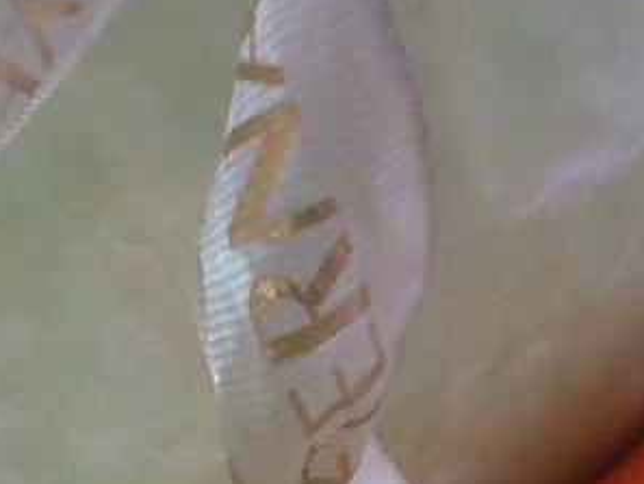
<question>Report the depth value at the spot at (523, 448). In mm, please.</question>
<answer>About 245 mm from the camera.</answer>
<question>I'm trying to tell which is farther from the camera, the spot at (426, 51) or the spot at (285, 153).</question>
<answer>The farther one is the spot at (426, 51).</answer>
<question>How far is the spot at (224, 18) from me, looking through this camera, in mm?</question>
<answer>It's roughly 109 mm from the lens.</answer>
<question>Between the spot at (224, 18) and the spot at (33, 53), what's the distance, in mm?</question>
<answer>I get 25 mm.</answer>
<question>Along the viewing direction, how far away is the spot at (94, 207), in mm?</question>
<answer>Looks like 115 mm.</answer>
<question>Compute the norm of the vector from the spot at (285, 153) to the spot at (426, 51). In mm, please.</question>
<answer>Roughly 49 mm in a straight line.</answer>
